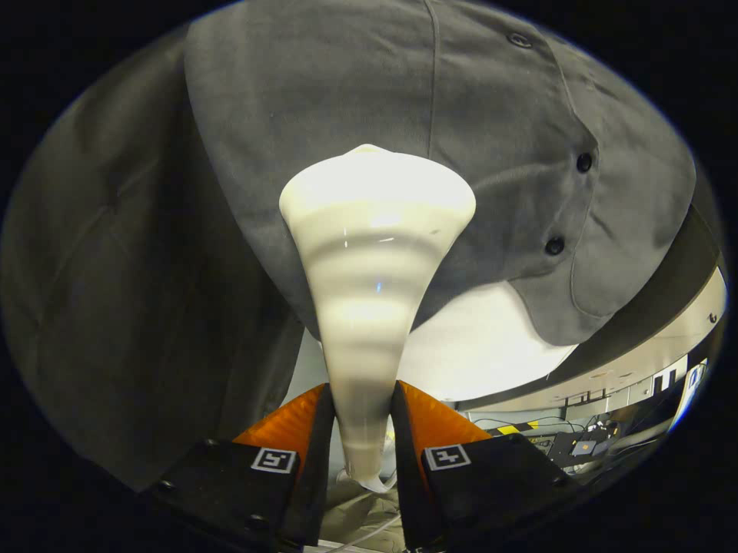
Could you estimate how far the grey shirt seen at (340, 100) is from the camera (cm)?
10.2 centimeters from the camera.
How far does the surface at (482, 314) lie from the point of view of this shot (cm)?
Estimated at 21.0 centimeters.
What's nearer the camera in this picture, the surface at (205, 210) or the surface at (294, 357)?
the surface at (205, 210)
